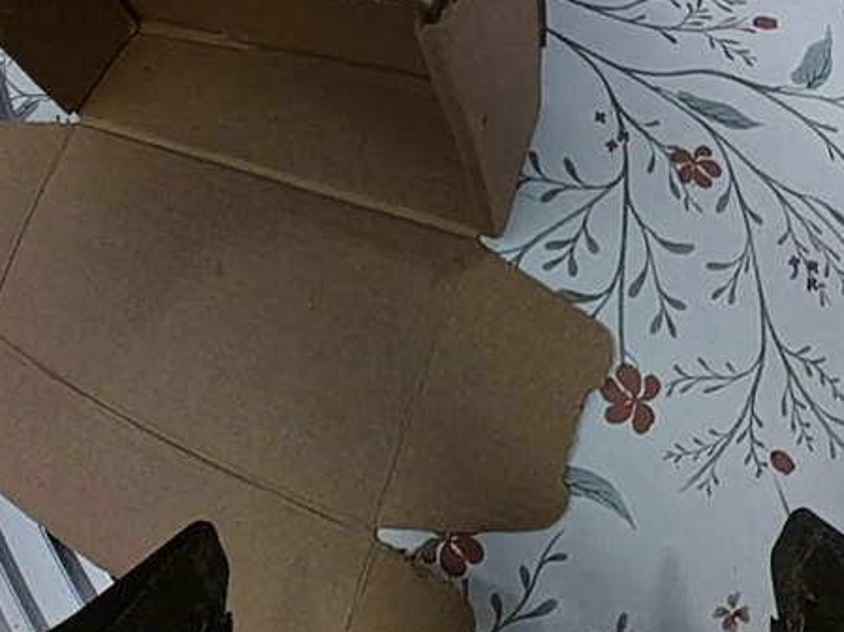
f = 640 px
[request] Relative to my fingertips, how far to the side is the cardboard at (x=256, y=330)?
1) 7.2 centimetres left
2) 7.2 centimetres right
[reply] 1
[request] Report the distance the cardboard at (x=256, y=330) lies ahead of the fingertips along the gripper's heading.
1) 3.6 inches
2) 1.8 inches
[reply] 1
